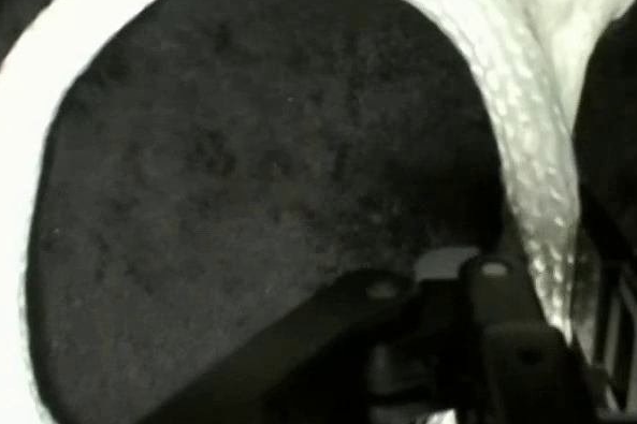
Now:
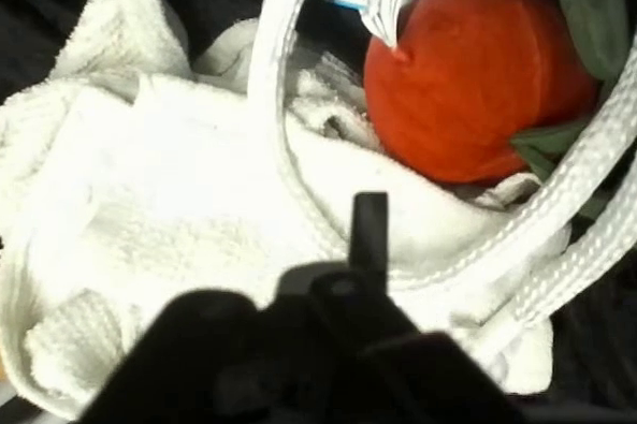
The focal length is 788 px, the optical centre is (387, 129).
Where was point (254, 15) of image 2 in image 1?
out of view
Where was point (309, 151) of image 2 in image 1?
out of view
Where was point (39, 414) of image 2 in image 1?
out of view
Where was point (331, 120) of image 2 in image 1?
out of view
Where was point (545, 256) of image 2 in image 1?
out of view
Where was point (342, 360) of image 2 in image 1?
on the gripper
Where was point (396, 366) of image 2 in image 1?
on the gripper
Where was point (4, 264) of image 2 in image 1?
out of view
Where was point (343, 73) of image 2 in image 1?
out of view
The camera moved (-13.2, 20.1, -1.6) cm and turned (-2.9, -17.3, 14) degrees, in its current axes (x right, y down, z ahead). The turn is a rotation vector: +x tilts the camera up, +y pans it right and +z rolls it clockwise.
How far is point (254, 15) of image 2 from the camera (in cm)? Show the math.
In image 1: out of view, so can't triangulate
Estimated depth ~ 33.9 cm
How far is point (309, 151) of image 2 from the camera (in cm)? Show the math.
In image 1: out of view, so can't triangulate
Estimated depth ~ 29.2 cm
